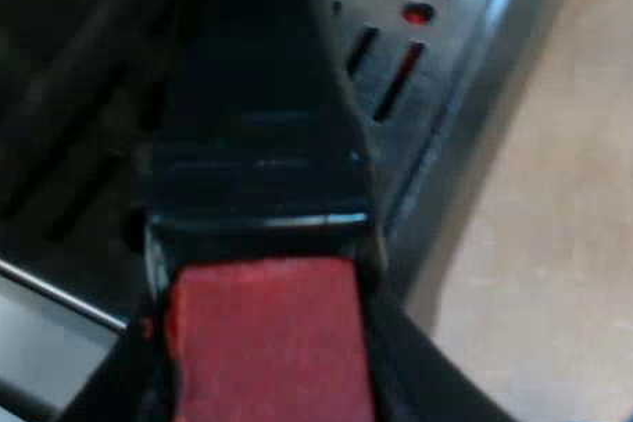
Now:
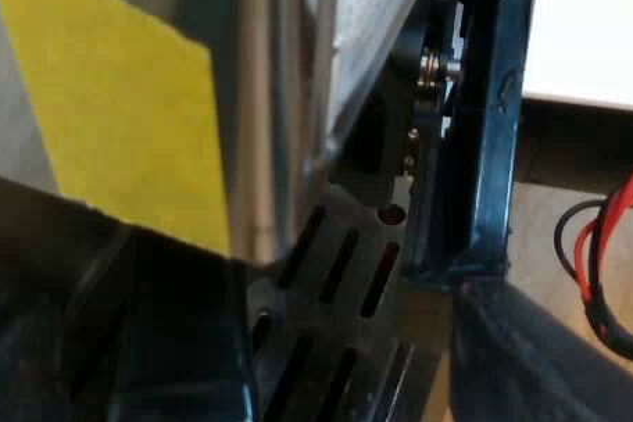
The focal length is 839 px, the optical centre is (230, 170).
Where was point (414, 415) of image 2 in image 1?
[426, 237]
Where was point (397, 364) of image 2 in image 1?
[412, 181]
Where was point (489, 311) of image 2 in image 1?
on the gripper
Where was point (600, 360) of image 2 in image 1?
on the gripper
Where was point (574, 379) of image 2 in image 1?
on the gripper
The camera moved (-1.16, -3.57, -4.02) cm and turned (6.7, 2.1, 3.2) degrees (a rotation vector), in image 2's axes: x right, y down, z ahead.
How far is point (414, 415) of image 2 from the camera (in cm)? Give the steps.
Match in image 1: (426, 237)
Lens distortion: small
Corrected for the turn = (426, 237) rotated by (-6.7, -2.1, -3.2) degrees = (403, 326)
Disparity in y = 326 − 415 = -89 px
Pixels from centre = 326 − 170 = 156 px
Depth = (focal length × move down − pixels from centre × move ahead) ÷ disparity = (839 × (-3.57) − 156 × (-4.02)) ÷ (-89) = (-2995.23 − (-627.12)) ÷ (-89) = -2368.11 ÷ (-89) = 26.6 cm
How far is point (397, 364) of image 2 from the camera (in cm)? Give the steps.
Match in image 1: (412, 181)
Lens distortion: small
Corrected for the turn = (412, 181) rotated by (-6.7, -2.1, -3.2) degrees = (384, 270)
Disparity in y = 270 − 364 = -94 px
Pixels from centre = 270 − 170 = 100 px
Depth = (focal length × move down − pixels from centre × move ahead) ÷ disparity = (839 × (-3.57) − 100 × (-4.02)) ÷ (-94) = (-2995.23 − (-402)) ÷ (-94) = -2593.23 ÷ (-94) = 27.6 cm
